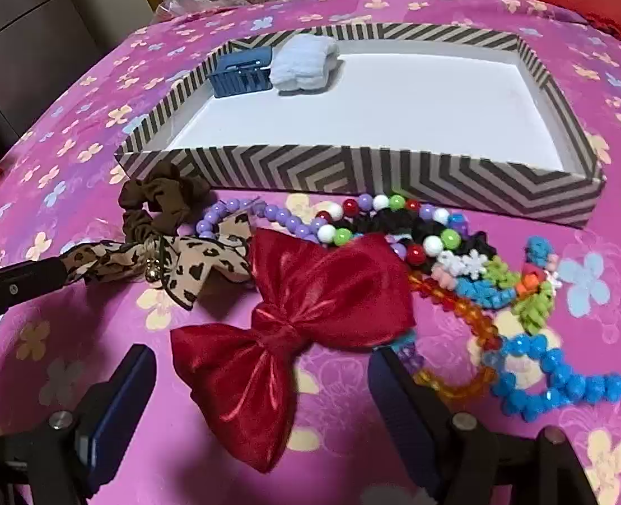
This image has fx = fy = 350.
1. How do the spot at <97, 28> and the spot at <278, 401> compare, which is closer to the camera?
the spot at <278, 401>
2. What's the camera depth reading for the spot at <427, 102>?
24.7 cm
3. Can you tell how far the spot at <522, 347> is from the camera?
12.2 cm
